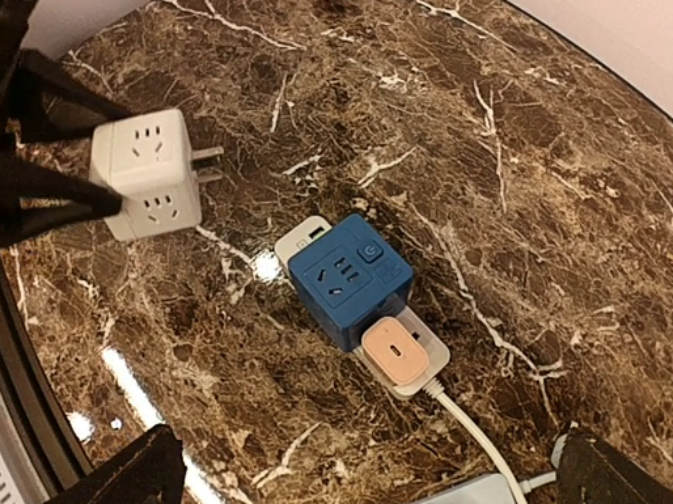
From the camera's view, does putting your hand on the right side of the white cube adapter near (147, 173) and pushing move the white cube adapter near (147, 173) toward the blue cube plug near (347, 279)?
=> No
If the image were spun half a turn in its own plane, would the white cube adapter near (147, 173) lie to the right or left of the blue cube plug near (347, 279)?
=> Right
